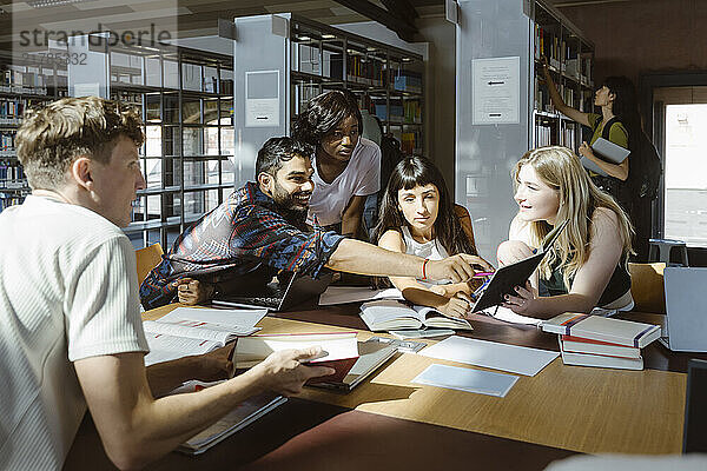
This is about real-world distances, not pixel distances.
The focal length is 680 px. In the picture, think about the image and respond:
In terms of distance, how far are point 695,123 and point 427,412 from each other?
24.8 ft

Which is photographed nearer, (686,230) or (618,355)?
(618,355)

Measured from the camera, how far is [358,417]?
1.47 m

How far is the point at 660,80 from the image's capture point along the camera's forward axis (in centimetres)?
773

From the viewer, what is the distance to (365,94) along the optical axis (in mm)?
7922

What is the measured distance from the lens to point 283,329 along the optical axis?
2.21 metres

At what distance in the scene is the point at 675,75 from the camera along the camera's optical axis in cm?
766

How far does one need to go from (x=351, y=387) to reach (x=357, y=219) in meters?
2.70

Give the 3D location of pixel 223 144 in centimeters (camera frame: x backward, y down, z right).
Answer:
(-844, -113, -162)

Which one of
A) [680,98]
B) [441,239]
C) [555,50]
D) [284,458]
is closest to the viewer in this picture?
[284,458]

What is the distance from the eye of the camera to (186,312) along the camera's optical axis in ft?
7.79

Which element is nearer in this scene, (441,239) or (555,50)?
(441,239)

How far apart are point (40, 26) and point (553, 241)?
33.5 ft

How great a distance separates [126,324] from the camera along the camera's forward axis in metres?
1.14

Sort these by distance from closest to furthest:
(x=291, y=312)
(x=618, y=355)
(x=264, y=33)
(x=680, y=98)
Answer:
1. (x=618, y=355)
2. (x=291, y=312)
3. (x=264, y=33)
4. (x=680, y=98)

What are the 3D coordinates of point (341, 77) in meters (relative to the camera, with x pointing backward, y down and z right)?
(-7.19, -1.68, -0.13)

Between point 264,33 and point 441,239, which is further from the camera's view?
point 264,33

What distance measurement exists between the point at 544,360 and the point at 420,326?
0.43m

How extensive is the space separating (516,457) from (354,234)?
3.02 metres

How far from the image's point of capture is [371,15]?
801cm

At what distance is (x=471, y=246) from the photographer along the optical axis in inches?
123

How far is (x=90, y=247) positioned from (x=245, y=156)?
440 cm

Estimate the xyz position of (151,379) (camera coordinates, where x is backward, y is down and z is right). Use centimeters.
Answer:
(-158, 34, -47)
